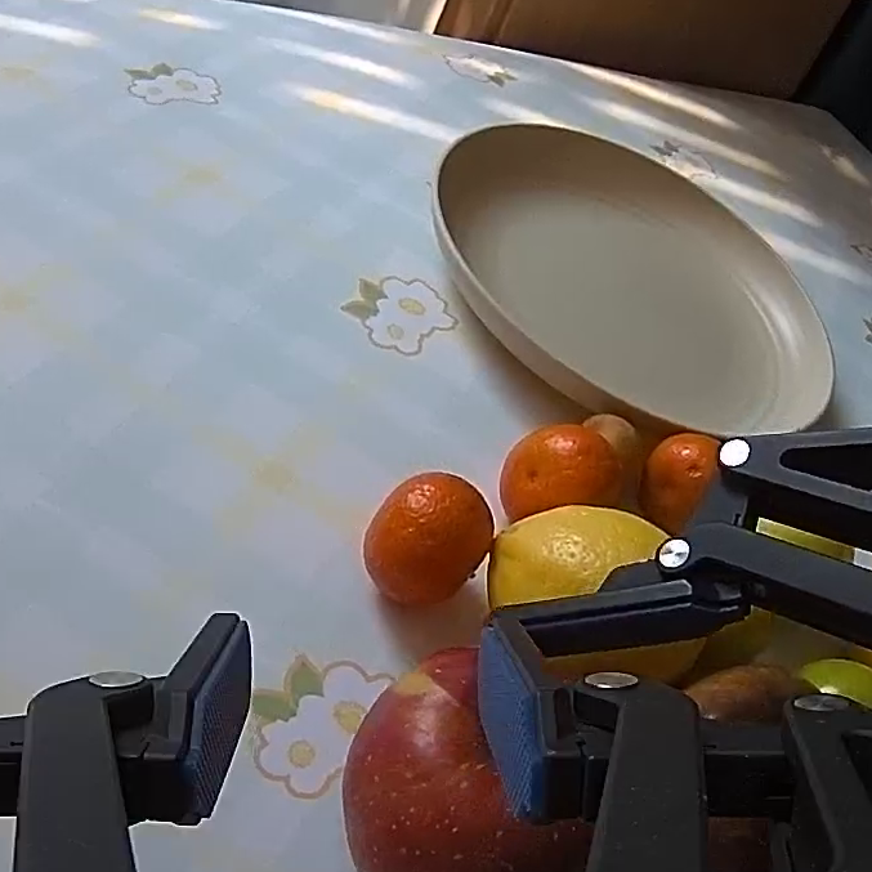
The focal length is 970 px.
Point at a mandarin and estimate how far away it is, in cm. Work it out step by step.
Location: (426, 537)
Edges: (379, 592), (475, 485)
Size in the image = √((475 − 379)² + (592 − 485)²) = 144 px
Physical size ≈ 4.0 cm
Depth = focal length × physical size / size in the image = 970 × 4.0 / 144 = 26.9 cm
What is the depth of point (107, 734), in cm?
9.3
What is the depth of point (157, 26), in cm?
46.8
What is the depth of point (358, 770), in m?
0.188
